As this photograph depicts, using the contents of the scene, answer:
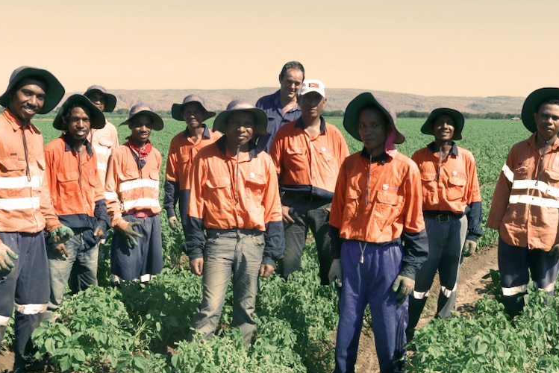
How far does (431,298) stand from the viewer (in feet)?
25.1

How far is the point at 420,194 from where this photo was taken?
14.6 feet

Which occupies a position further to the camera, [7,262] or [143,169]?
[143,169]

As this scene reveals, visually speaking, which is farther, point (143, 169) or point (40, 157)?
point (143, 169)

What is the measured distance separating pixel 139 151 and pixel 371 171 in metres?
3.08

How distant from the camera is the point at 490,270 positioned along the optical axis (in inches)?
294

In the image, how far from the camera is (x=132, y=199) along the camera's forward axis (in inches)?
250

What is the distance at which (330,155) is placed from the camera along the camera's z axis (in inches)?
236

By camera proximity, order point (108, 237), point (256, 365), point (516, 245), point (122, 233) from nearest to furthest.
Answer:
point (256, 365) < point (516, 245) < point (122, 233) < point (108, 237)

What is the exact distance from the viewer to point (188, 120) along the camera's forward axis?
23.3 ft

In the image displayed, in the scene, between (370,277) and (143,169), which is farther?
(143,169)

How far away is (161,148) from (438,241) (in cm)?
2619

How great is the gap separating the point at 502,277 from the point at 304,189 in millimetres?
2184

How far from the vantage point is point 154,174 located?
6479 millimetres

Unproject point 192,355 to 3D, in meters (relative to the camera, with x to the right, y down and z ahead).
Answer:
(-0.64, 1.24, 3.98)

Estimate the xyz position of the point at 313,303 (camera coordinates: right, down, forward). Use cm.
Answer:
(36, 122, 566)

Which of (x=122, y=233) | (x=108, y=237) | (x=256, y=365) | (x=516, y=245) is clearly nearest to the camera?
(x=256, y=365)

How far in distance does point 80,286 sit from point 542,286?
4.78 meters

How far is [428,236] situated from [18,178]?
3.97 m

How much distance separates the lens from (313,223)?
6.05 metres

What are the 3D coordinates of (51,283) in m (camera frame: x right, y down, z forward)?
(-2.24, 0.95, 5.37)

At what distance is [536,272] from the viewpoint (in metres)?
5.38

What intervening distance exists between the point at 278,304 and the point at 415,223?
1860mm
